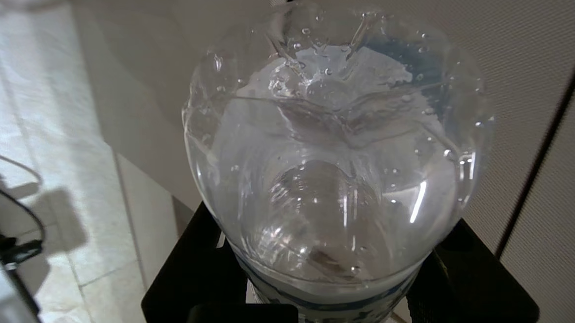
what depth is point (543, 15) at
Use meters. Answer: 0.127
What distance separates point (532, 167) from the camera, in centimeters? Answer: 14.5
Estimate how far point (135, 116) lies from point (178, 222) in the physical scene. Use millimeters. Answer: 435
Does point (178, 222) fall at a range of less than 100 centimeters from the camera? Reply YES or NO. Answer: YES
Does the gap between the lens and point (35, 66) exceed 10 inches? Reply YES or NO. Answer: YES
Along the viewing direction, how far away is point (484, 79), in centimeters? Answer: 15.2
